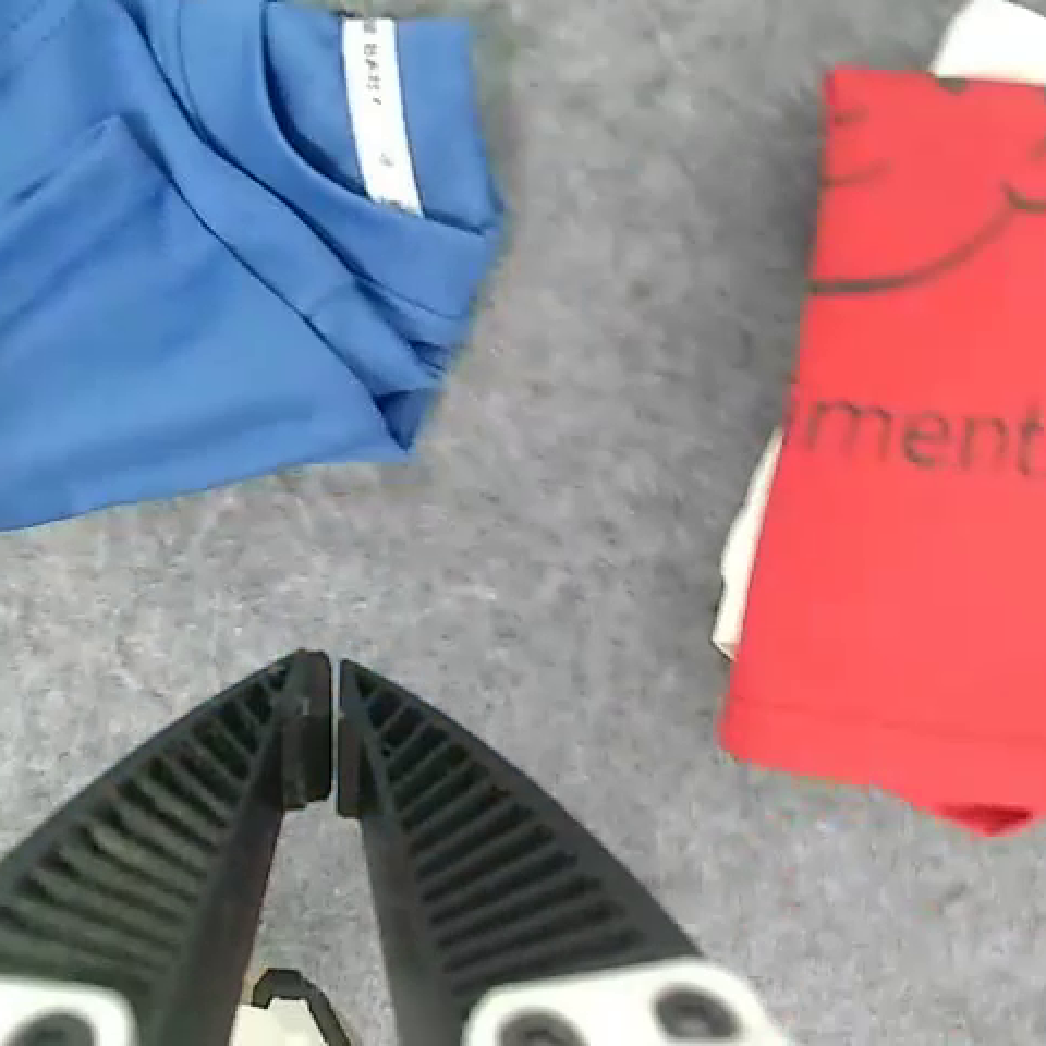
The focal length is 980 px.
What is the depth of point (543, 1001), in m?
0.075
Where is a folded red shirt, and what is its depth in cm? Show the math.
Location: (927, 436)
Opposite edges: (895, 70), (895, 794)
Apparent size = 794 - 70 = 724 px
Physical size ≈ 16.4 cm
Distance from the camera = focal length · physical size / apparent size = 980 · 16.4 / 724 = 22.2 cm
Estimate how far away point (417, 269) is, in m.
0.222
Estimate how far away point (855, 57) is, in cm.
23.7
